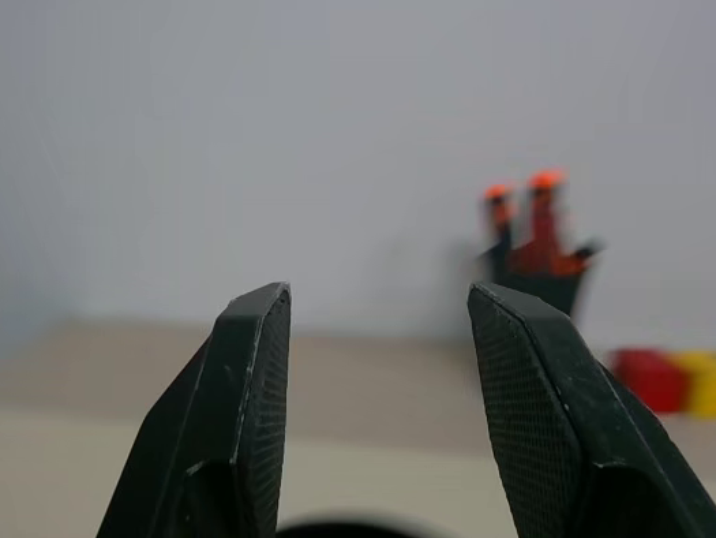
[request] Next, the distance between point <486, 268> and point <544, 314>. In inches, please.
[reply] About 14.3 inches.
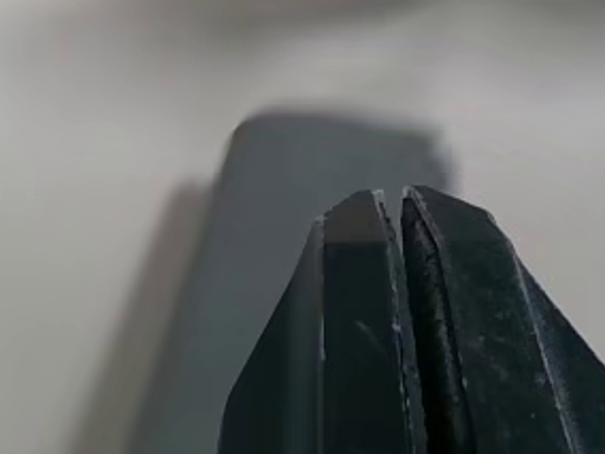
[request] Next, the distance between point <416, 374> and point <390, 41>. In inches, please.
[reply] About 8.7 inches.
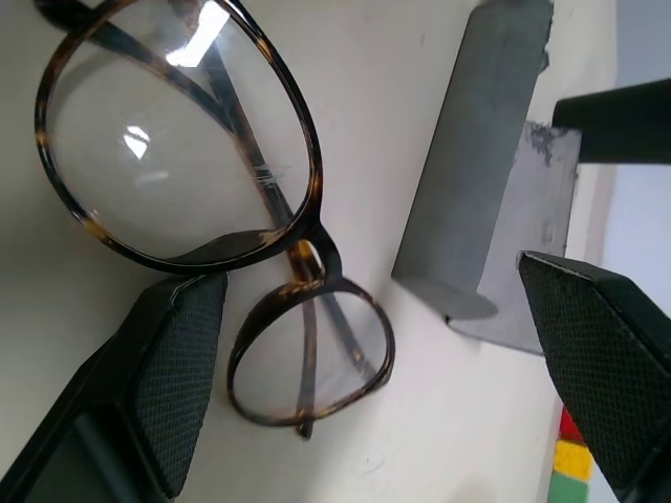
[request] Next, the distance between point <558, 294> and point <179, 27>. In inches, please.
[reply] About 3.8 inches.
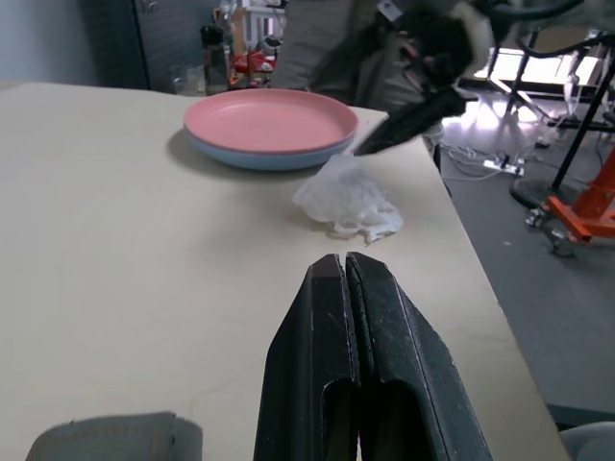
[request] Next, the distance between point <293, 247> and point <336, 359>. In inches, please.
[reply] About 8.8 inches.
